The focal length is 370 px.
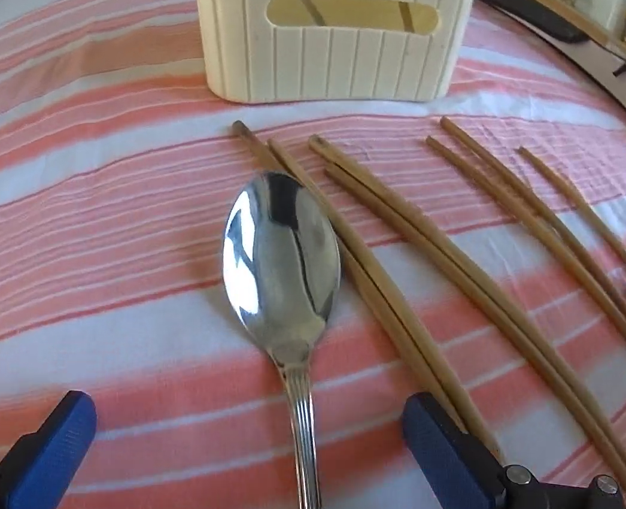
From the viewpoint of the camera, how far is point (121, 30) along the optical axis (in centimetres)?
26.6

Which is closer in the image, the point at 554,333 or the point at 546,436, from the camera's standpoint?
the point at 546,436

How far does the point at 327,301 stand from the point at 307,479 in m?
0.058

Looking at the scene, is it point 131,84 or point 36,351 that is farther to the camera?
point 131,84

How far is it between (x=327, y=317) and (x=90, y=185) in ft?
0.413

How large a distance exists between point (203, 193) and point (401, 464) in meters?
0.131

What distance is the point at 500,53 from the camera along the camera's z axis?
0.311m

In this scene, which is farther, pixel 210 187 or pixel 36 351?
pixel 210 187

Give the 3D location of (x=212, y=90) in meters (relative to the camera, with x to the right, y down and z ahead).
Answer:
(-0.056, -0.099, 0.200)

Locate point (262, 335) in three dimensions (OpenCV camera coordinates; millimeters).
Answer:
(-16, 26, 116)

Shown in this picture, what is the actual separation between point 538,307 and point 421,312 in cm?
6.2

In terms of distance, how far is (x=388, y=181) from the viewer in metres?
0.169

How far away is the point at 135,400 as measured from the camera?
0.101 metres

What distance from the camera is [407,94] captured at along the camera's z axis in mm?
213

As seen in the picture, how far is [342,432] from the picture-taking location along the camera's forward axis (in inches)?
4.15

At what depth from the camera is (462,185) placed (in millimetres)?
177

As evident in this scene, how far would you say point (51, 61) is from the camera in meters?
0.232

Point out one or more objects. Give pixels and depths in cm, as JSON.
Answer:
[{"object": "cream box", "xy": [339, 8], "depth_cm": 16.0}, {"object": "striped cloth", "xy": [9, 266], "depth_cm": 12.1}, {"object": "metal spoon", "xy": [291, 326], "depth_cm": 11.8}]
